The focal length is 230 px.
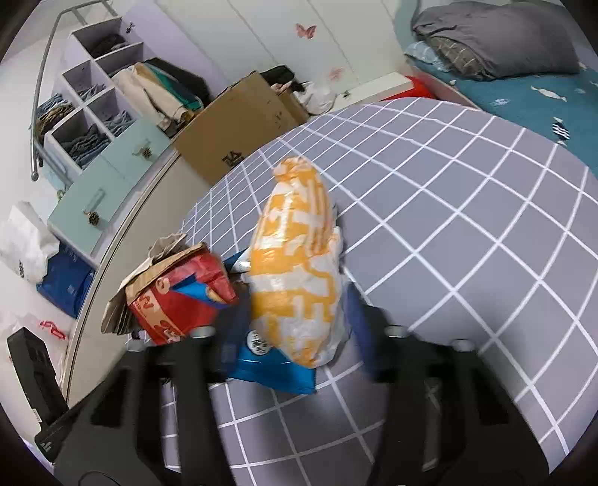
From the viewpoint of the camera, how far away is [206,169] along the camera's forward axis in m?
1.027

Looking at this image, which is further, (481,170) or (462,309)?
(481,170)

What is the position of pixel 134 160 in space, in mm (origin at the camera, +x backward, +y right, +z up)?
(-835, -770, 327)

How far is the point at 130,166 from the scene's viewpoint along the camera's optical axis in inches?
32.05

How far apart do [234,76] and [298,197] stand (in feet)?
5.136

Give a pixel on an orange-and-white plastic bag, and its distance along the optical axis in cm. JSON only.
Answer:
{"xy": [299, 269], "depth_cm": 11.0}

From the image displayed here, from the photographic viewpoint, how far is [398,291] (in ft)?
0.374

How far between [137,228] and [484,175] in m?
0.964

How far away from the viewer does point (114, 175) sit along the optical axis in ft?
2.417

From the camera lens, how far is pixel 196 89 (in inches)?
41.45

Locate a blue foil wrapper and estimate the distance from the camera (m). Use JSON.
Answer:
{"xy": [269, 366], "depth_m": 0.109}

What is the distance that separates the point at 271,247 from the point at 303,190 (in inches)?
1.47

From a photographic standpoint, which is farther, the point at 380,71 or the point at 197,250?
the point at 380,71

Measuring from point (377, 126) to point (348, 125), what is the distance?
0.048m

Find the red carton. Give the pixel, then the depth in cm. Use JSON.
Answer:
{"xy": [172, 303], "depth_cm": 16.0}

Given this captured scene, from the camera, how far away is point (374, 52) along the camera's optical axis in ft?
3.495

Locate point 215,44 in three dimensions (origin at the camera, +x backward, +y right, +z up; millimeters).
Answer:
(-1058, -549, 1208)

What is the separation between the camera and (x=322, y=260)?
0.117m

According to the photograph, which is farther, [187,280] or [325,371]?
[187,280]

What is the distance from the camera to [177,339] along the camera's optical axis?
16.5 cm
